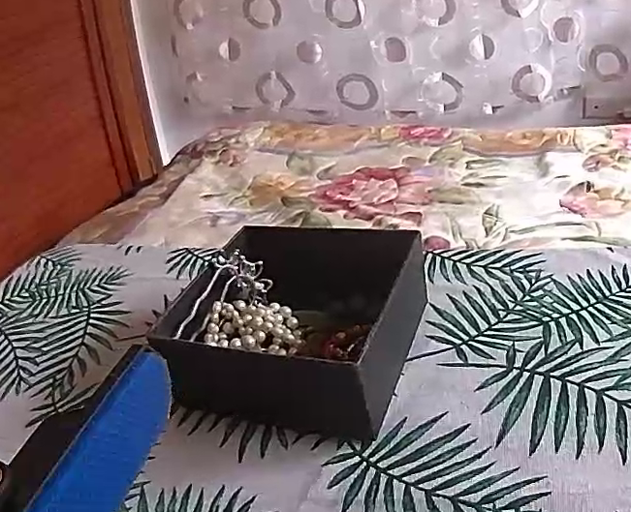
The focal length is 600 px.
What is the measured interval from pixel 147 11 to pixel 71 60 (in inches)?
44.65

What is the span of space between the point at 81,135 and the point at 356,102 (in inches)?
46.65

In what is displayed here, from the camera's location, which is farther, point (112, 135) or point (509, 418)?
point (112, 135)

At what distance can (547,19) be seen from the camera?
1869 mm

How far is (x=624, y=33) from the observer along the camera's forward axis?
1.788 m

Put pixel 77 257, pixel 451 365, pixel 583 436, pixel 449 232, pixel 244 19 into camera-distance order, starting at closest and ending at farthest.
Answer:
pixel 583 436, pixel 451 365, pixel 77 257, pixel 449 232, pixel 244 19

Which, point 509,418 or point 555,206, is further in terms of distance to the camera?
point 555,206

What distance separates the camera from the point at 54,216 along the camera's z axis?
126.5 cm

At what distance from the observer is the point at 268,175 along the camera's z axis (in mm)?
1391

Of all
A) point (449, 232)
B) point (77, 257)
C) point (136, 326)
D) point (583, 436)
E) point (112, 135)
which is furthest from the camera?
point (112, 135)

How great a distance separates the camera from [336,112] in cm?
227.4

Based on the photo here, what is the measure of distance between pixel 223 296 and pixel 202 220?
836 mm

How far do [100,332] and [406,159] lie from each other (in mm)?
1054

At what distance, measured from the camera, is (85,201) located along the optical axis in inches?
54.04

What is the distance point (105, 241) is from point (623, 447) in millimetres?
1034

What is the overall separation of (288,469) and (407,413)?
7.2 centimetres

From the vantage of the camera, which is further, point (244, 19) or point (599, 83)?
point (244, 19)

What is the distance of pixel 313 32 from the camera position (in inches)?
84.11

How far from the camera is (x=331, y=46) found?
214.4cm

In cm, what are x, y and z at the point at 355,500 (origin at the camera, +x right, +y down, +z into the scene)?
(1.6, 12.0, 27.4)

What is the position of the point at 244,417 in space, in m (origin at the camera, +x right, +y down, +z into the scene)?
(-0.042, 0.092, 0.333)

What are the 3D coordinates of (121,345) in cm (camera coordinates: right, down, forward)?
(-14.4, 6.7, 42.3)

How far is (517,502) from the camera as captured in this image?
0.251 m
